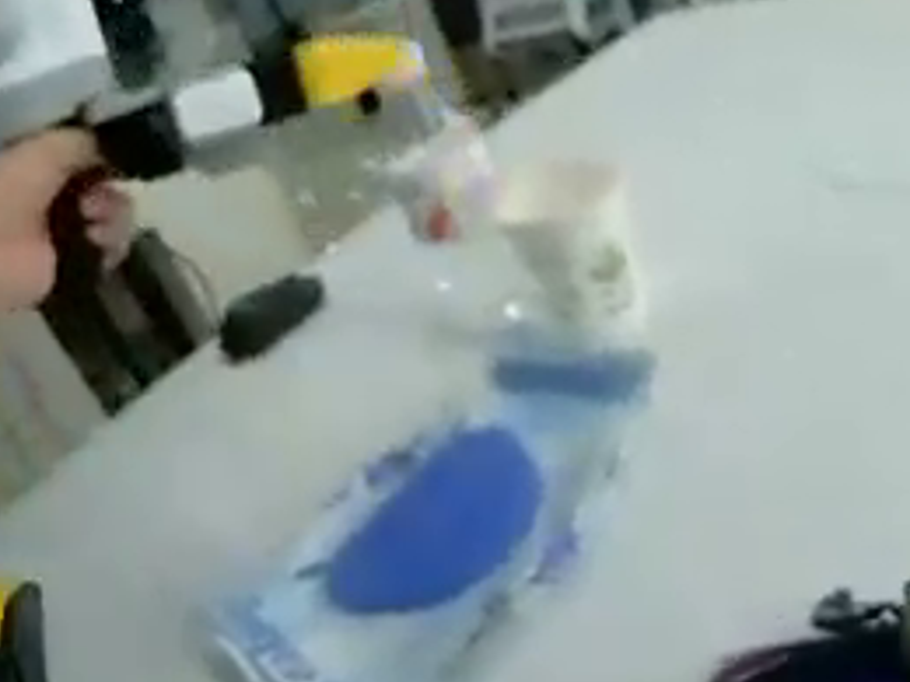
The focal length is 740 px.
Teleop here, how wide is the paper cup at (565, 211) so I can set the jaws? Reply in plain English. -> Roughly 5.6 centimetres.
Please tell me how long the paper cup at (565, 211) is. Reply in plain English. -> Around 9.7 centimetres long.
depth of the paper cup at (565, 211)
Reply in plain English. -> It's about 37.7 centimetres away.
